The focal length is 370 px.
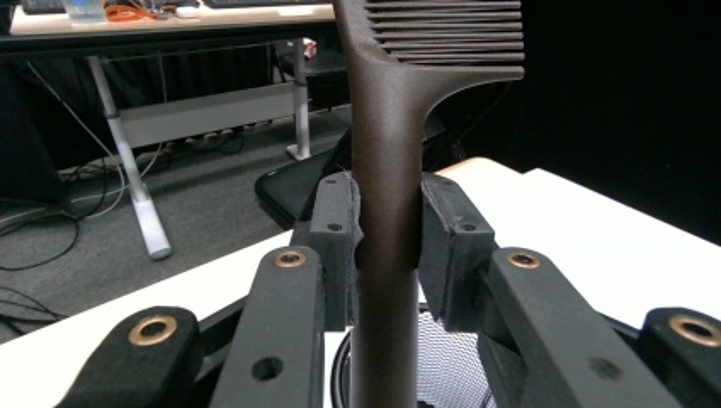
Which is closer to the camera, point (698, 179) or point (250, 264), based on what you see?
point (250, 264)

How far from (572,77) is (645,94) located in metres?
0.17

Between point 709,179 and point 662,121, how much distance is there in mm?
161

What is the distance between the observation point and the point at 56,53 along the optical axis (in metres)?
0.72

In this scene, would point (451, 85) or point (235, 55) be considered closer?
point (451, 85)

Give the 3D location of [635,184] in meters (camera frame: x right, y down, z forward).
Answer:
(0.694, -0.050, 0.927)

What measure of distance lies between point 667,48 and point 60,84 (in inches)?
74.53

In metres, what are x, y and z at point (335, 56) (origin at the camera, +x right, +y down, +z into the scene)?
(-0.136, -0.804, 2.009)

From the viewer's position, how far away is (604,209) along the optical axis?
1.517ft

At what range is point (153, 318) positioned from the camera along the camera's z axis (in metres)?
0.06

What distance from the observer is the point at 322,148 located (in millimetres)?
1957

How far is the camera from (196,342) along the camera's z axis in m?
0.06

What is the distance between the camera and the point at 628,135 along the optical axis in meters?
0.90

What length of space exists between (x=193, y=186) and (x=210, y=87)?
1.565 feet

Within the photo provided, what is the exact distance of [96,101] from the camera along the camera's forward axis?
148.0 centimetres

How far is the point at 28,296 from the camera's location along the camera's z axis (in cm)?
110.2

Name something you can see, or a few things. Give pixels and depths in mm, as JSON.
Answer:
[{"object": "comb", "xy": [386, 153], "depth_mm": 95}]

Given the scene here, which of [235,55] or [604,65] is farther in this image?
[235,55]
